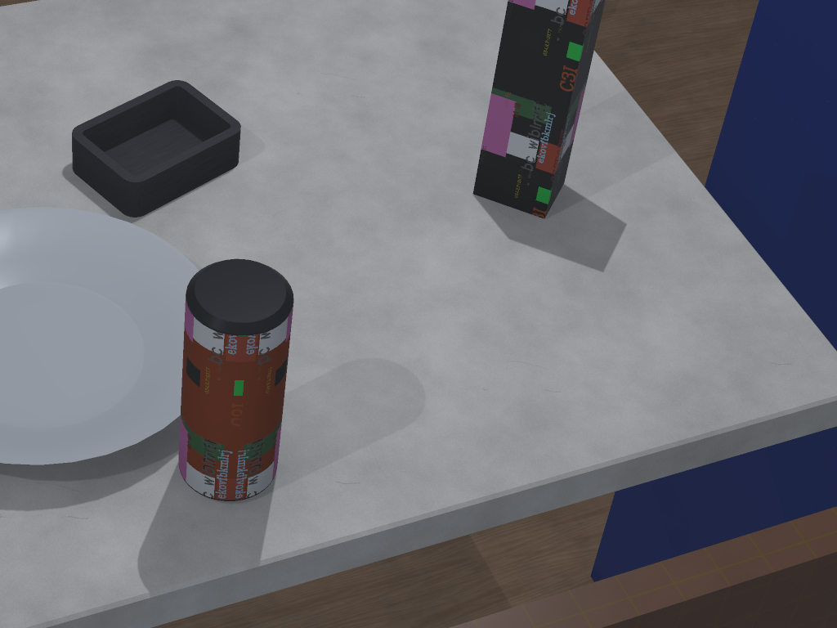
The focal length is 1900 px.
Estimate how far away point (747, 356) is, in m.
1.138
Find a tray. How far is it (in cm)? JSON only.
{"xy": [155, 148], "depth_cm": 120.5}
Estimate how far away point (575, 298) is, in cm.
115.6
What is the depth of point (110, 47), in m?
1.278
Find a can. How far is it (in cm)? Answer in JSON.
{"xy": [234, 378], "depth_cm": 94.1}
